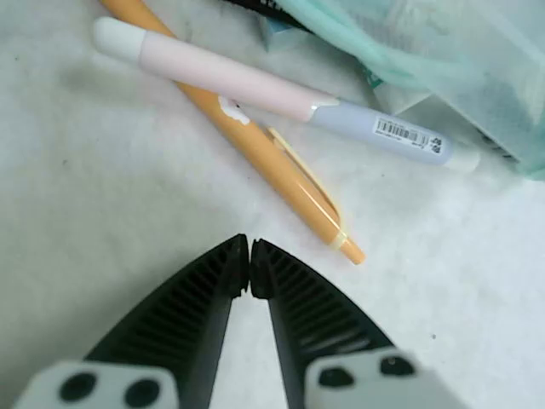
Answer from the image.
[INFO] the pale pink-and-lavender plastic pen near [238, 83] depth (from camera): 123mm
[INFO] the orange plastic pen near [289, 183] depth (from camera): 133mm
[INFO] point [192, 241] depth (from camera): 134mm
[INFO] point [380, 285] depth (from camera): 140mm
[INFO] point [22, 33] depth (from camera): 128mm
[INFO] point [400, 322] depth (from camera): 140mm
